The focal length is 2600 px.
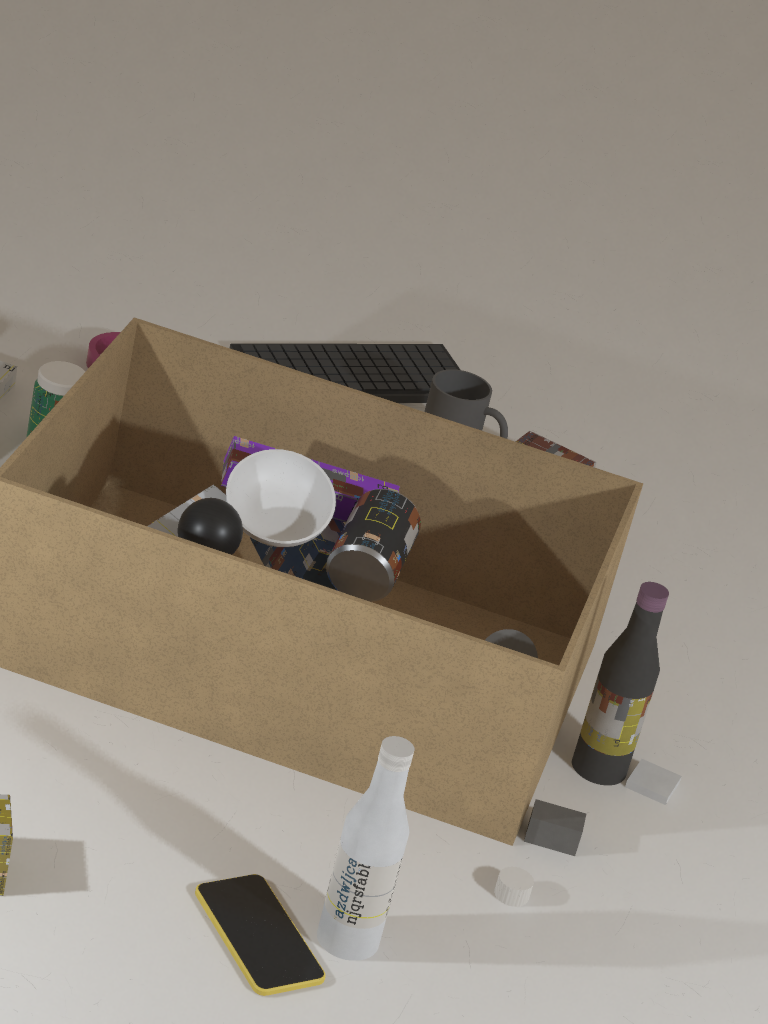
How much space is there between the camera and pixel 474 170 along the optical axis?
13.101ft

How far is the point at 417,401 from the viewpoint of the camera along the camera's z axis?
333.9 cm

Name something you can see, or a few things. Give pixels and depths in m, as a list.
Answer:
- phone (260, 934): 2.416 m
- bottle (622, 693): 2.671 m

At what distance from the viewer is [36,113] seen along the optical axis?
3843mm

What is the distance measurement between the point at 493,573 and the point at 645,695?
0.321m

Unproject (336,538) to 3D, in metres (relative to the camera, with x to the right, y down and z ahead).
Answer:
(-0.051, 0.028, 2.785)

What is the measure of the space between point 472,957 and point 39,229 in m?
1.450

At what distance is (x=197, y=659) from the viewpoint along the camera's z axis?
8.585 feet

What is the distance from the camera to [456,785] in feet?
8.532

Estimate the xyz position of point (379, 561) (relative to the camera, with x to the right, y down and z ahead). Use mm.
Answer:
(-5, 51, 2681)

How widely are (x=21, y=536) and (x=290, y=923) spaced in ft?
1.590

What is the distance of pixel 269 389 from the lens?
9.537ft

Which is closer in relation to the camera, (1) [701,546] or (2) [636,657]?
(2) [636,657]

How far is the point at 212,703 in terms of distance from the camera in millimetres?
2637

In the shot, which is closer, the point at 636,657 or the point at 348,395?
the point at 636,657

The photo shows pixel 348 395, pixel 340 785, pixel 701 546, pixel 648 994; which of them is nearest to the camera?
pixel 648 994

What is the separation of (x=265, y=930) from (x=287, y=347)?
1116mm

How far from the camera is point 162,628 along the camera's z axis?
2.611m
